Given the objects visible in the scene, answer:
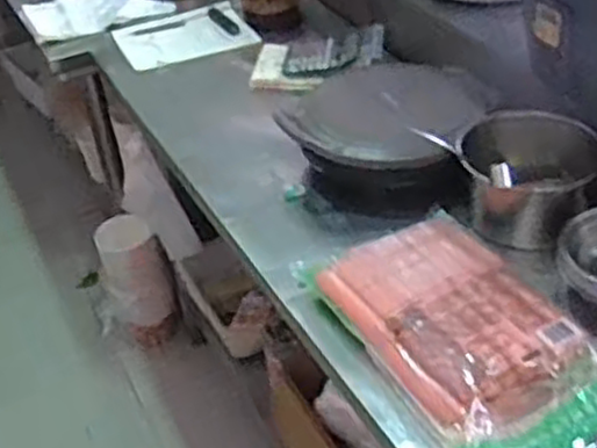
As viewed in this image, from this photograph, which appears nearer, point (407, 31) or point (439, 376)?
point (439, 376)

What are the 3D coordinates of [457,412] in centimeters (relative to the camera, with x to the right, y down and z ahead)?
(15.9, 18.8, 84.1)

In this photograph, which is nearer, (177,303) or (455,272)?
(455,272)

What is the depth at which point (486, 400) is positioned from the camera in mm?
857

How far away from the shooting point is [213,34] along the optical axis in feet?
5.21

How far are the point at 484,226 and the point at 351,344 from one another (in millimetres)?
280

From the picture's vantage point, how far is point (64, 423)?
1829mm

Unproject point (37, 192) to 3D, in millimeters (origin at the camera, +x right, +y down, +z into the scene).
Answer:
(-796, -100, 2617)

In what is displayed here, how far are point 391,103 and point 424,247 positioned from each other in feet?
0.91

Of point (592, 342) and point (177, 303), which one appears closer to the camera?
point (592, 342)

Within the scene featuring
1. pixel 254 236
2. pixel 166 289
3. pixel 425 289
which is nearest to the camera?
pixel 425 289

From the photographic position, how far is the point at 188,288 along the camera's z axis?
1.72m

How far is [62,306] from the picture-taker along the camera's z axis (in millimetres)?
2052

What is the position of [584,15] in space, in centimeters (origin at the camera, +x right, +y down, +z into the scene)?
(34.0, -24.7, 97.4)

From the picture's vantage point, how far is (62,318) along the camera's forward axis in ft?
6.63

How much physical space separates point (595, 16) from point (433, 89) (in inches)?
12.26

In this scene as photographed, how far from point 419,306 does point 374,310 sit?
0.05 metres

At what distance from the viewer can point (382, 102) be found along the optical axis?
1202mm

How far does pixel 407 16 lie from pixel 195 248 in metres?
0.62

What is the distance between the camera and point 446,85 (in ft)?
4.06

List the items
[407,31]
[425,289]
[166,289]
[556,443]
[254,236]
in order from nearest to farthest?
[556,443], [425,289], [254,236], [407,31], [166,289]

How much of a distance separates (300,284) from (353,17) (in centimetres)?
70.5

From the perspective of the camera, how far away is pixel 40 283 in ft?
6.84
